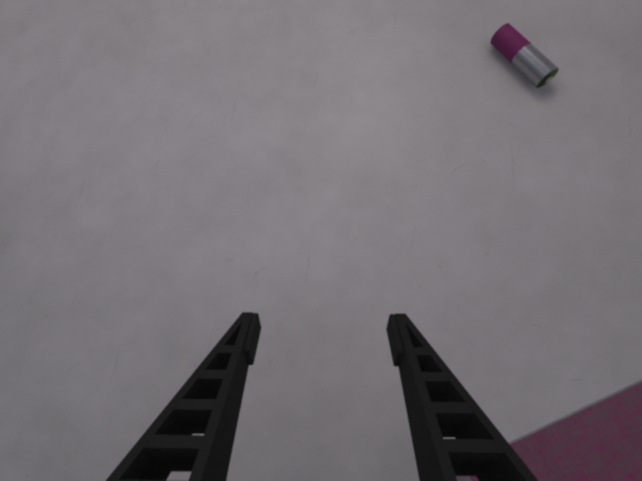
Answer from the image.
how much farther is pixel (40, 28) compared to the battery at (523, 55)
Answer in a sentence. The range offset of pixel (40, 28) beyond the battery at (523, 55) is 12.9 cm.
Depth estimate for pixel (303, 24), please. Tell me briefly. The scene depth at pixel (303, 24) is 24.9 cm.
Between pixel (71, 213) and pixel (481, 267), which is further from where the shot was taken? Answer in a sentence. Between pixel (481, 267) and pixel (71, 213), the more distant from the lens is pixel (71, 213).
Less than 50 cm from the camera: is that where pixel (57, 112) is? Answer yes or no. Yes
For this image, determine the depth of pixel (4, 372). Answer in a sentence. In this image, the depth of pixel (4, 372) is roughly 20.9 cm.
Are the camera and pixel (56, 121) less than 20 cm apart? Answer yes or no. No
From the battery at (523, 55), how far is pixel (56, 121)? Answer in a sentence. The 3D distance between the battery at (523, 55) and pixel (56, 121) comes to 40.7 cm.
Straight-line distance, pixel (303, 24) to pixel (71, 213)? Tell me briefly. The distance separating pixel (303, 24) and pixel (71, 213) is roughly 26.2 cm.
